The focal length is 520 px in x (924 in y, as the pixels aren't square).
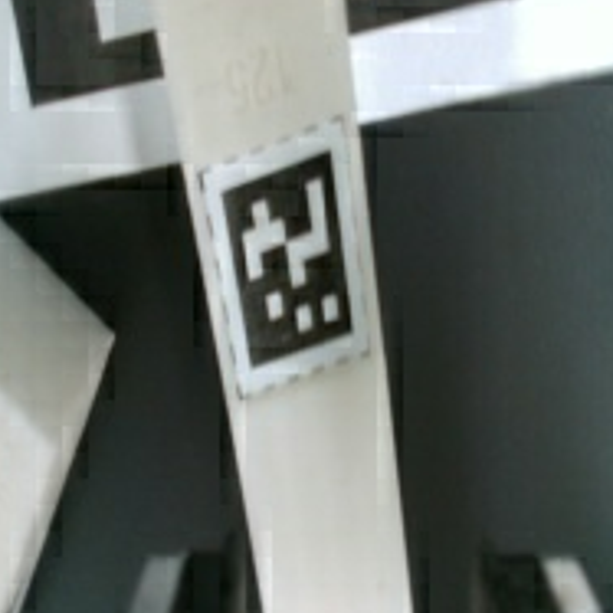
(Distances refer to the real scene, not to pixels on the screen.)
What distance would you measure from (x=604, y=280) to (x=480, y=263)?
0.100 feet

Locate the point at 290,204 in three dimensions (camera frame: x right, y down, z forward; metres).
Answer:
(-0.003, -0.010, 0.092)

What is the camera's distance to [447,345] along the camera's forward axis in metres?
0.128

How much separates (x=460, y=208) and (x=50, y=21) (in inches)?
3.72

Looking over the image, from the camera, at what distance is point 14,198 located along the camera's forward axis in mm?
125

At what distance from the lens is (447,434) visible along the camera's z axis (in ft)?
0.437

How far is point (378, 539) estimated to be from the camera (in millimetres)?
106

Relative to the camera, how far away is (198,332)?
0.130 metres

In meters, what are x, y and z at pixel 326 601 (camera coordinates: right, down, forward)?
(0.004, 0.035, 0.108)

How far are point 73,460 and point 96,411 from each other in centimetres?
1.1

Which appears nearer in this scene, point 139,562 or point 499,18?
point 499,18

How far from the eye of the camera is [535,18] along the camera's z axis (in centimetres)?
11.1

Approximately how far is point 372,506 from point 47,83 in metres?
0.088

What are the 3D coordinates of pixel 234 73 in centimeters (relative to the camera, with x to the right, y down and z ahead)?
(-1.2, -2.2, 8.7)

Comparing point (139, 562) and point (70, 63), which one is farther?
point (139, 562)

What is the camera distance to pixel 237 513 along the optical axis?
14.1cm

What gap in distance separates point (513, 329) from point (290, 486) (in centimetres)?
6.2

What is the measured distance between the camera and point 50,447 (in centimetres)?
10.4

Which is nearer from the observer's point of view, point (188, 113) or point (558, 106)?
point (188, 113)

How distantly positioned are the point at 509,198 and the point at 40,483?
106mm

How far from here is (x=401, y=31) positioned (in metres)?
0.113

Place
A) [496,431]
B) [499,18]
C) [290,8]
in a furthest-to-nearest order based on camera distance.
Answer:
[496,431], [499,18], [290,8]

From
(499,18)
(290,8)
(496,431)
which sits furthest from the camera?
(496,431)
